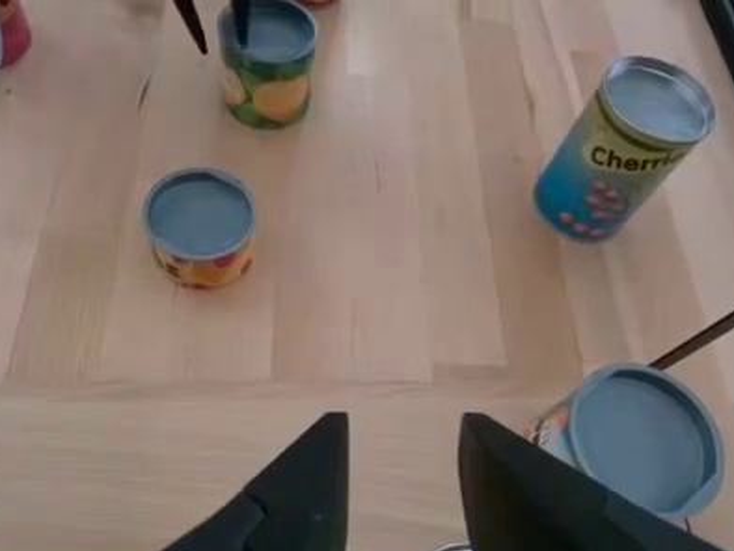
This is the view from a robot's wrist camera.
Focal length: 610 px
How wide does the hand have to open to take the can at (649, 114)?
around 63 millimetres
